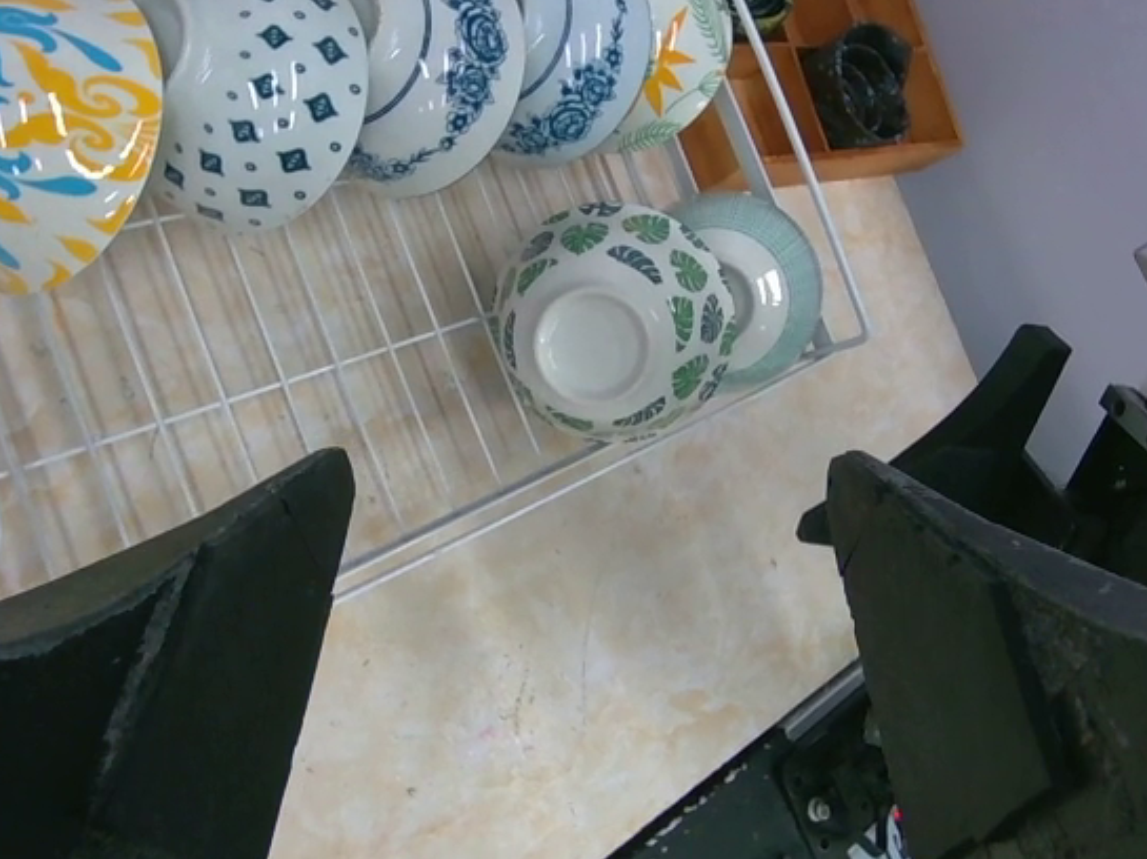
- Teleop here, how wide is the green-patterned bowl @ (613, 304) so I can set the jaws? Roughly is fine. Write numbers in words.
- One hundred twelve millimetres
- the green-patterned bowl @ (613, 304) vs the yellow-flowered bowl @ (30, 66), which is further away
- The green-patterned bowl
- Estimate the distance that separates the yellow-flowered bowl @ (30, 66) and the green-patterned bowl @ (613, 304). Roughly is fine. Write numbers in words.
- Two hundred twenty-three millimetres
- If I'm looking through this camera, how far away is the dish rack? Roughly is fine. Write numbers in words.
- Three hundred sixty-three millimetres
